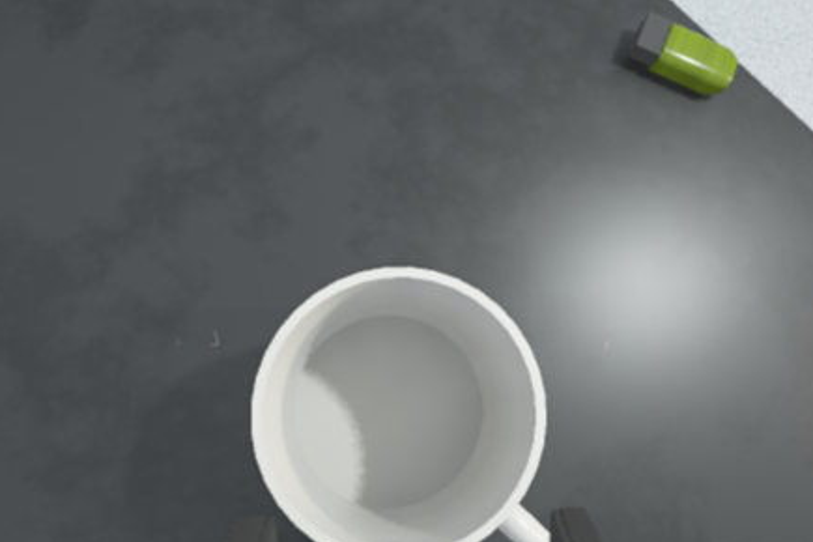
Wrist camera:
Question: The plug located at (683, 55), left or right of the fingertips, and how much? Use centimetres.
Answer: right: 13.7 centimetres

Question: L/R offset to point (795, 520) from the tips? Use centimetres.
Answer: right: 18.1 centimetres

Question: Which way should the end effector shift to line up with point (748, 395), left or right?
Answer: right

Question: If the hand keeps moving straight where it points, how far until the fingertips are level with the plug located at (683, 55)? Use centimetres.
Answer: 21.0 centimetres

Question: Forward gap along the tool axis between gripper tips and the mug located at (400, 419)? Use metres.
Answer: 0.121 metres

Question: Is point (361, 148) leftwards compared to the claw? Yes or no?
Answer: yes

